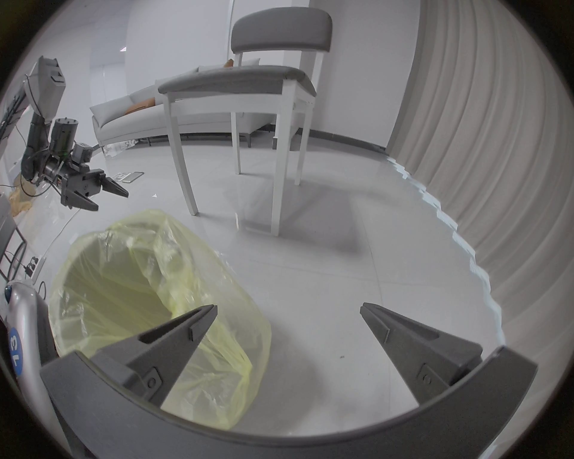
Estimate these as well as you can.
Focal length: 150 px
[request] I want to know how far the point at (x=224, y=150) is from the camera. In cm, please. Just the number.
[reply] 108.7
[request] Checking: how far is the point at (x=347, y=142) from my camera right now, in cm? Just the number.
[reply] 160.9
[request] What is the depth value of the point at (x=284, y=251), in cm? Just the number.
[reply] 46.2
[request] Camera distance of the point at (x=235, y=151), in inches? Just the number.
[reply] 28.1
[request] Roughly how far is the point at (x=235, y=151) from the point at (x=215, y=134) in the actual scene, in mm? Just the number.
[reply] 987
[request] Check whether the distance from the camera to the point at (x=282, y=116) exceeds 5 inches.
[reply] Yes
